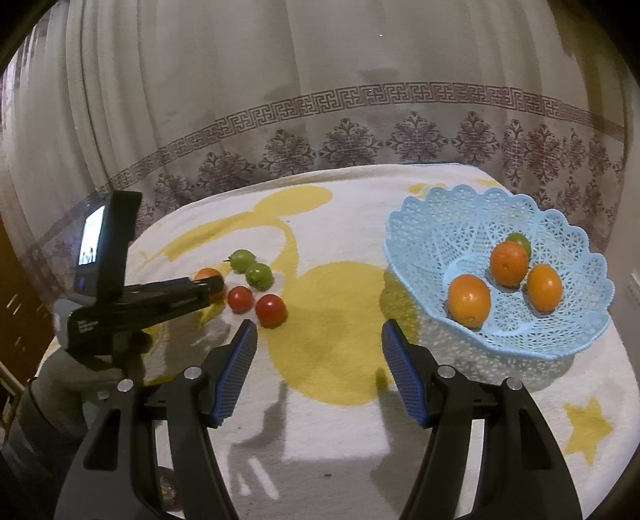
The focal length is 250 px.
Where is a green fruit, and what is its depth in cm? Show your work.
Position in the image: (259, 275)
Opposite edges: (247, 269), (272, 282)
Apparent size = sqrt((272 - 247)^2 + (282 - 269)^2) = 28 px
Real size ≈ 3.1 cm
Distance = focal length * real size / apparent size = 250 * 3.1 / 28 = 27.7 cm
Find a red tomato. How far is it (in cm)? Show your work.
Position in the image: (270, 307)
Opposite edges: (263, 295), (278, 325)
Apparent size = sqrt((278 - 263)^2 + (325 - 295)^2) = 34 px
Real size ≈ 3.0 cm
Distance = focal length * real size / apparent size = 250 * 3.0 / 34 = 22.1 cm
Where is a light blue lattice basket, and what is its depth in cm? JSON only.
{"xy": [445, 235], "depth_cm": 23.2}
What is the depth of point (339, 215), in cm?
35.1
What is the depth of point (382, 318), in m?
0.198
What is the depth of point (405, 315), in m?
0.194
